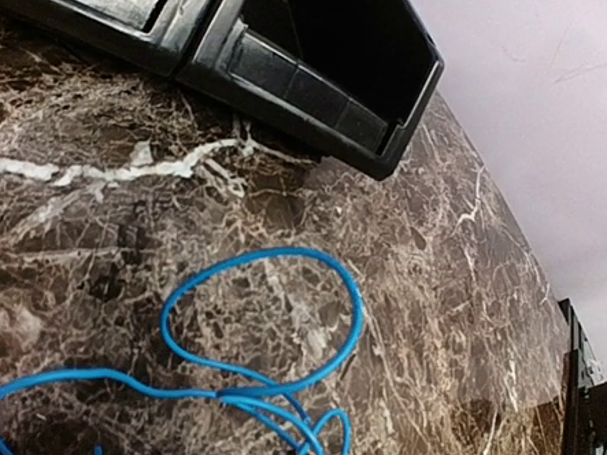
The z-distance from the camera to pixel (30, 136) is 13 centimeters.
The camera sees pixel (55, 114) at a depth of 14 centimeters.
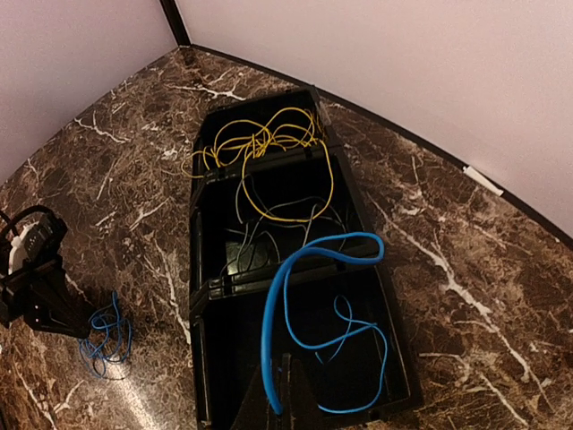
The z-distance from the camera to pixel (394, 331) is 19 centimeters.
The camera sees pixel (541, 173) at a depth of 28 centimeters.
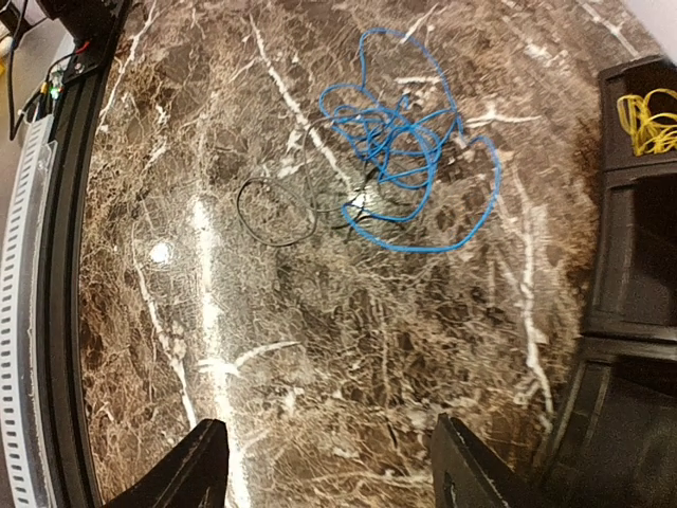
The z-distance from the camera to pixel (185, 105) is 30 centimeters.
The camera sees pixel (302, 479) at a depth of 20 centimeters.
